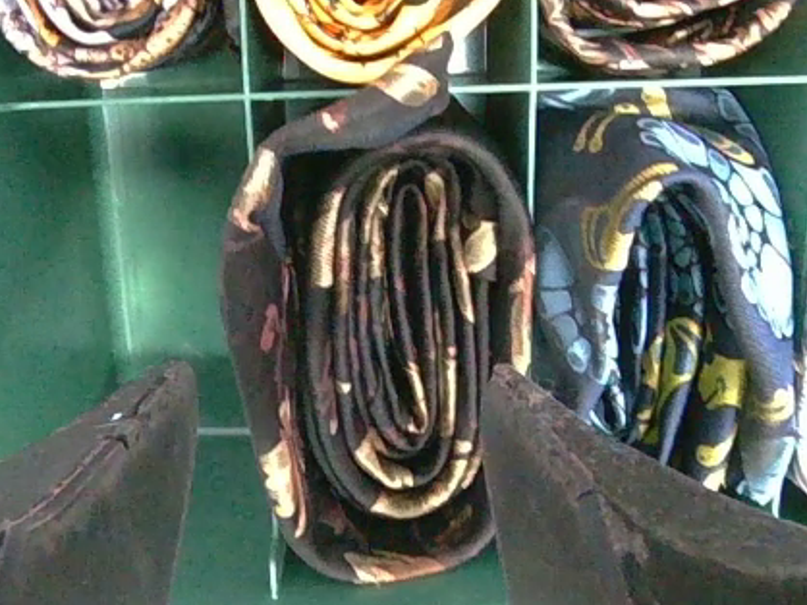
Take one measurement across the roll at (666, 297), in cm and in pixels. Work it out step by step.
Physical size ≈ 5.3 cm
Opposite edges: (536, 300), (791, 296)
Size in the image = √((791 - 536)² + (300 - 296)²) = 255 px
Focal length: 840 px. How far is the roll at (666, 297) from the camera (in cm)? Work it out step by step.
Distance from the camera = focal length × physical size / size in the image = 840 × 5.3 / 255 = 17.5 cm
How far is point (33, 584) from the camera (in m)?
0.07
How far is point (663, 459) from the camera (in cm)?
19.3
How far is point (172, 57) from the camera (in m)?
0.18
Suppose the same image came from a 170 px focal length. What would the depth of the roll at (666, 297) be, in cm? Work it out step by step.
Distance from the camera = focal length × physical size / size in the image = 170 × 5.3 / 255 = 3.5 cm
